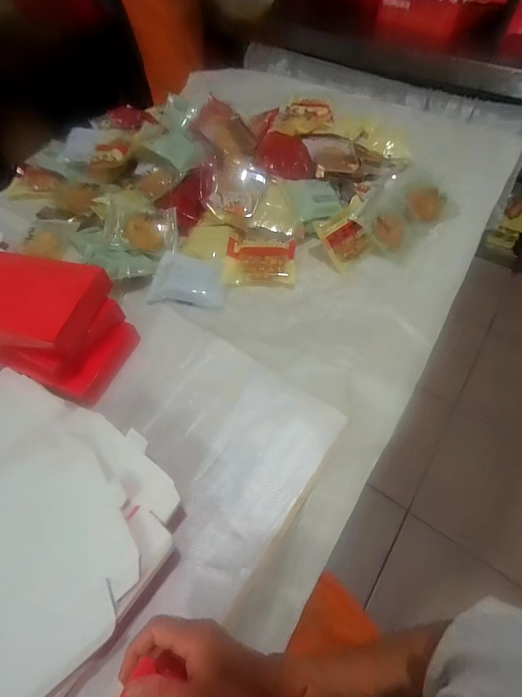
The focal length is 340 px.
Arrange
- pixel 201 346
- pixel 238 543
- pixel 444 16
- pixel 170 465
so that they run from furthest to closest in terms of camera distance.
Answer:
pixel 444 16, pixel 201 346, pixel 170 465, pixel 238 543

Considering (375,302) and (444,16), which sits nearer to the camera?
(375,302)

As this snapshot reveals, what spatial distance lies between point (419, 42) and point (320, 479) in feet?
5.78

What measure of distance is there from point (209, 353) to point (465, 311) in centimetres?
146.2

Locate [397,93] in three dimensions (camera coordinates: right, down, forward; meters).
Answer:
(0.526, -0.980, 1.308)

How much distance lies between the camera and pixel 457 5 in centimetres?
120.8

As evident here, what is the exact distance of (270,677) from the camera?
27.0cm

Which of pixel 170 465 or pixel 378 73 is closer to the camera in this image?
pixel 170 465

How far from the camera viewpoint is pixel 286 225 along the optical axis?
0.66 m

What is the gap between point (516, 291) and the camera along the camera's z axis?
1502mm

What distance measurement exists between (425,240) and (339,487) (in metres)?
0.49

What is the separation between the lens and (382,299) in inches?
22.94

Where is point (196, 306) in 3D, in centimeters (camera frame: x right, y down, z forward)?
(-11.2, -7.2, 59.2)

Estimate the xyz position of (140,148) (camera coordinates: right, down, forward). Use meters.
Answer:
(-0.264, -0.438, 0.744)

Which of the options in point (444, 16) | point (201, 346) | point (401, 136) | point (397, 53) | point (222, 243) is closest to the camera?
point (201, 346)

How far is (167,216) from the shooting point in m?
0.66

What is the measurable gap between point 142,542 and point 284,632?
0.595 ft

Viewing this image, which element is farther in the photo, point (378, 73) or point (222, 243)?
point (378, 73)

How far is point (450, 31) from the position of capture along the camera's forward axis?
1.28 metres

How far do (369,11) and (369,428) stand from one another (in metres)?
1.75

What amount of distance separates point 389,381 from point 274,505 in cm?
23.9

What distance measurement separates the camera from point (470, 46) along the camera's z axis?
4.293 ft

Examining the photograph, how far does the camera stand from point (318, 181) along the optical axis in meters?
0.66
